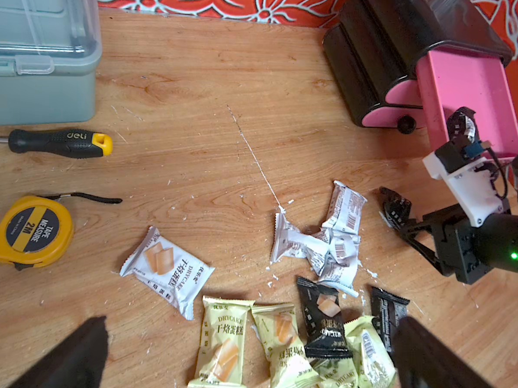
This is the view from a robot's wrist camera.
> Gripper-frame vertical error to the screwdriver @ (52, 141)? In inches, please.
down 1.3
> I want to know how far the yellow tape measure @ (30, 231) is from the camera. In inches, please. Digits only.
10.5
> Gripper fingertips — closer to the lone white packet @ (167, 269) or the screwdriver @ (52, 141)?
lone white packet
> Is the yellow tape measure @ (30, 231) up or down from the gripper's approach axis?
down
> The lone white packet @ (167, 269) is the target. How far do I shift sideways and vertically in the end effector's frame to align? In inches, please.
left 3.2; down 5.2
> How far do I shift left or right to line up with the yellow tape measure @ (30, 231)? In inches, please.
left 7.9
